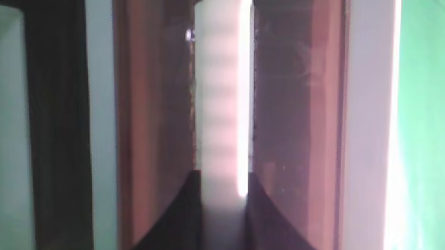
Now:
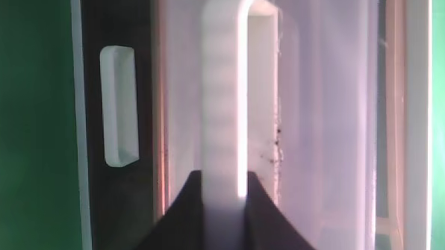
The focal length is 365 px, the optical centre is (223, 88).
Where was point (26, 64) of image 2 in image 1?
out of view
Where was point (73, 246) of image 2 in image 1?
out of view
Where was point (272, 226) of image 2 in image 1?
on the gripper
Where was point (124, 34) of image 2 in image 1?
out of view
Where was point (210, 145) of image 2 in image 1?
moved
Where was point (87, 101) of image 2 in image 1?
out of view
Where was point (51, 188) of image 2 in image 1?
out of view
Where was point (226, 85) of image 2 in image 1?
moved
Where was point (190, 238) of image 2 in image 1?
on the gripper
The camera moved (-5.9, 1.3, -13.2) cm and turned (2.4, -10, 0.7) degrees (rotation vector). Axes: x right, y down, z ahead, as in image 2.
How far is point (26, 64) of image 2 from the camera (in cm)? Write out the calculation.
Match in image 1: out of view, so can't triangulate
Depth ~ 29.0 cm
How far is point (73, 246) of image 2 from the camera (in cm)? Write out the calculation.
Match in image 1: out of view, so can't triangulate
Depth ~ 32.9 cm
